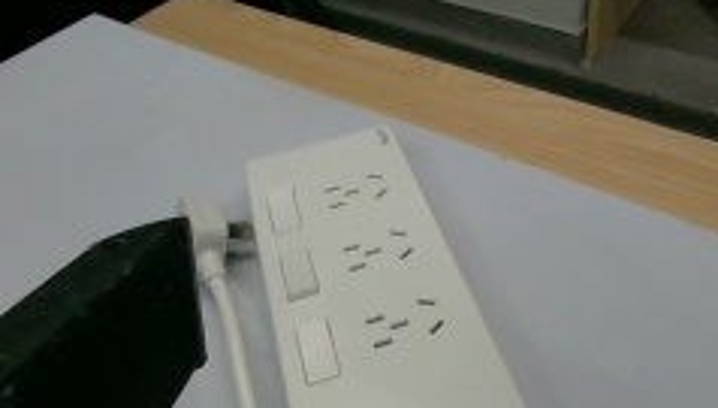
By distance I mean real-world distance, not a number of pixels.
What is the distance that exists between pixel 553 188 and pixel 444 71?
17.3 cm

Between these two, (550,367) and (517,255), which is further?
(517,255)

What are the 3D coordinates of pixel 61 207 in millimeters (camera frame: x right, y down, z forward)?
(-173, 2, 412)

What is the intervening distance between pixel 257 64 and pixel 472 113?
186 mm

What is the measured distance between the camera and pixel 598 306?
0.295 metres

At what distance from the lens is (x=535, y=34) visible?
155.4cm

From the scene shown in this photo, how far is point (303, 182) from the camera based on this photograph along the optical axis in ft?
1.157

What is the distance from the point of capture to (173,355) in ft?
0.295

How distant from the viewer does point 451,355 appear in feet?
0.860

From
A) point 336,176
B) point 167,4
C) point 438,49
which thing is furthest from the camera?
point 438,49

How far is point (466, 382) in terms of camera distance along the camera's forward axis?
0.827 feet

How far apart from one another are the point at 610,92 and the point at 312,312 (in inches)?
51.66

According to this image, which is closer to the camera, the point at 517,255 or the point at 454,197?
the point at 517,255

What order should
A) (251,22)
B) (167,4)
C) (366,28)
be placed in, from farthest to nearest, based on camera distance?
(366,28)
(167,4)
(251,22)

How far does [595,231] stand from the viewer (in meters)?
0.328

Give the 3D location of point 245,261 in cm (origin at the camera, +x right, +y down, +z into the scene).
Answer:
(-5.8, 3.0, 35.5)

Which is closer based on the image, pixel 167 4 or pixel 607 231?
pixel 607 231

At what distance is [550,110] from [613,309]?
0.615 ft

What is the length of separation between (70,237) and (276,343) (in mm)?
169

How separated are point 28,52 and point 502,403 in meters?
0.487

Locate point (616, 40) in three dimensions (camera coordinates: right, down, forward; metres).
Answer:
(0.645, -0.409, 1.567)

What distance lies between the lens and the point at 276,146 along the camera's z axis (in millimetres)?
422

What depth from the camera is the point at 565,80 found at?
4.864 feet
